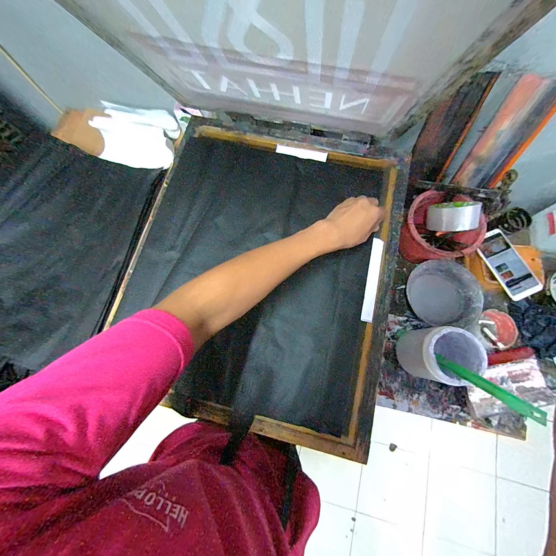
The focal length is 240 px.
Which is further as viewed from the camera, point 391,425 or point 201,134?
point 391,425

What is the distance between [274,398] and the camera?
40.9 cm

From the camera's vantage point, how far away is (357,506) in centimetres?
114.5

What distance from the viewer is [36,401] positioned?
0.163 metres

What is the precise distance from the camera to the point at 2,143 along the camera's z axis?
2.832ft

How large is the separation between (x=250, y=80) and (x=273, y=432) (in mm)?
542

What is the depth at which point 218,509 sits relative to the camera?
0.235m

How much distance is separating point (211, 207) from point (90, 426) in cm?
41.5

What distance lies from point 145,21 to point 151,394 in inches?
15.35

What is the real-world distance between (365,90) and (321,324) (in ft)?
1.150

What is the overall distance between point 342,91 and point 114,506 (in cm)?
48.9

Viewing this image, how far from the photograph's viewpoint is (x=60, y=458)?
0.152 metres

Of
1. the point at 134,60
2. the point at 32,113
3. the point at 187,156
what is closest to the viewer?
the point at 134,60

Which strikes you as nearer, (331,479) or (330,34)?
(330,34)

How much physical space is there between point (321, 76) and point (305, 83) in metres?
0.034

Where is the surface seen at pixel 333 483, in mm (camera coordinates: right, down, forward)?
(279, 1036, 1219)

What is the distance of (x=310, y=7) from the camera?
201 mm

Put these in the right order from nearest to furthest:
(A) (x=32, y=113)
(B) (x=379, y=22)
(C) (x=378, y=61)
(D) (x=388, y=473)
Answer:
1. (B) (x=379, y=22)
2. (C) (x=378, y=61)
3. (A) (x=32, y=113)
4. (D) (x=388, y=473)

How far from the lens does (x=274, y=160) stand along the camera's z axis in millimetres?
524

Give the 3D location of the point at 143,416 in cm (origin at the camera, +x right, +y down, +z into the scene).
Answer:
(-12.4, 12.7, 22.3)

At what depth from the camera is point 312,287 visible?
45.1cm

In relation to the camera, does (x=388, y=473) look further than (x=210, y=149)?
Yes

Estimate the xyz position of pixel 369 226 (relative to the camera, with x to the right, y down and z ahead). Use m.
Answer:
(0.153, -0.086, 0.404)
